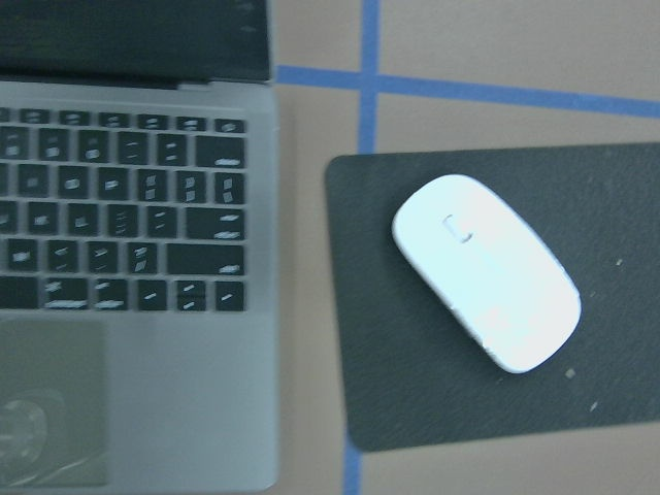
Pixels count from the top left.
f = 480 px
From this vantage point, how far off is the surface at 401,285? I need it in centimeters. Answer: 26.3 centimeters
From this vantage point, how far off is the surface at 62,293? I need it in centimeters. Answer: 23.9 centimeters
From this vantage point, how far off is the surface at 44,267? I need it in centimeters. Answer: 23.9 centimeters
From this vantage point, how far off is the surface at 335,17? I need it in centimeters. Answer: 26.0 centimeters
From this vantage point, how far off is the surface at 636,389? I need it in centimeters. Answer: 27.6 centimeters
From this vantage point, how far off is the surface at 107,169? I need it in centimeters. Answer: 24.1 centimeters
